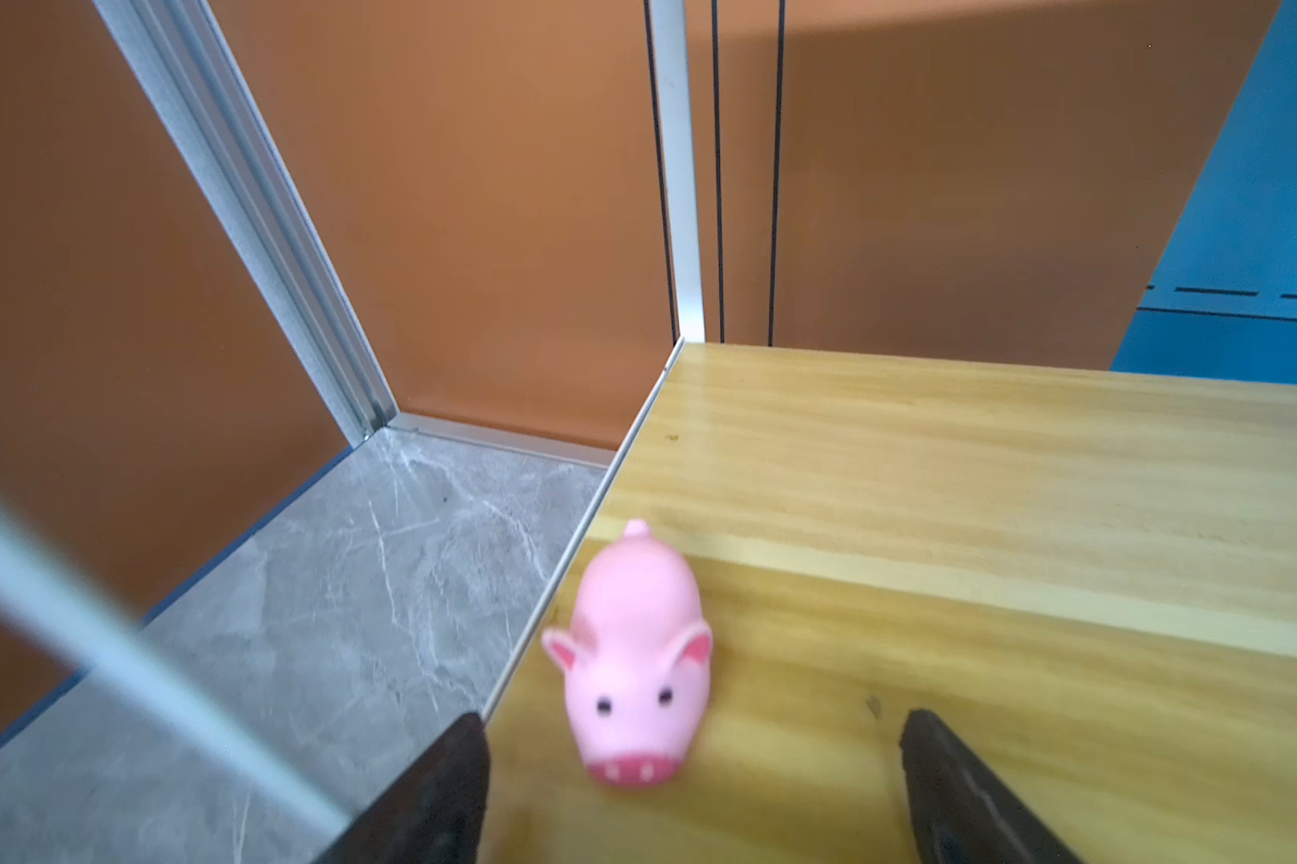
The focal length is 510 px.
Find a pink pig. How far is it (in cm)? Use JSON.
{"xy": [633, 653], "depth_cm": 9.9}
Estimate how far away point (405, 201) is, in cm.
39.3
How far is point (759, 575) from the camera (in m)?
0.142
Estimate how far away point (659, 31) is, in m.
0.180
